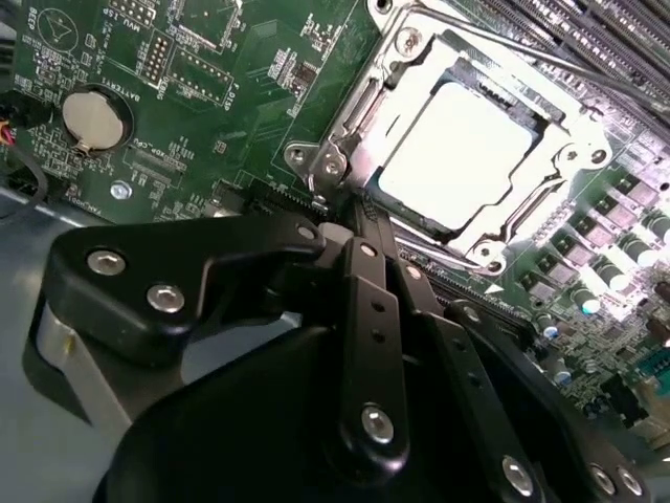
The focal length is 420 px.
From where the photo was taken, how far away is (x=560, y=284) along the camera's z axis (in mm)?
177

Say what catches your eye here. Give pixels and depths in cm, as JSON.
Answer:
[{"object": "cpu", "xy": [461, 157], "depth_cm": 14.3}]

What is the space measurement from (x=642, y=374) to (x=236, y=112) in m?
0.228

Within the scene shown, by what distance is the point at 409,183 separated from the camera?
149 millimetres

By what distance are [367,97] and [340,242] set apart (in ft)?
0.160

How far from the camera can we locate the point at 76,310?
70 mm

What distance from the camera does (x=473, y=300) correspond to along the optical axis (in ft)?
0.590

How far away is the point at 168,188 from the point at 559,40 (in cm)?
14.5

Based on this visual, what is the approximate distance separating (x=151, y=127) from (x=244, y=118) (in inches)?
1.34

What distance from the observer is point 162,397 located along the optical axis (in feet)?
0.217

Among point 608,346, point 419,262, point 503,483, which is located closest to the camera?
point 503,483

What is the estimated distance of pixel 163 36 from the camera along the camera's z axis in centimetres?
13.2

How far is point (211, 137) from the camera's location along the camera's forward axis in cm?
14.9

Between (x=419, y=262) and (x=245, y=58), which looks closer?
(x=245, y=58)

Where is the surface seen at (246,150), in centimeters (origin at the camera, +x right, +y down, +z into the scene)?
(-3.2, -3.6, 15.1)

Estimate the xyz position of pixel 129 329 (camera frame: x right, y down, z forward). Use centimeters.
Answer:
(-3.4, 1.3, 6.8)

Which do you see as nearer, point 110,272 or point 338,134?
point 110,272

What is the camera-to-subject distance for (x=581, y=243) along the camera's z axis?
16.7 centimetres
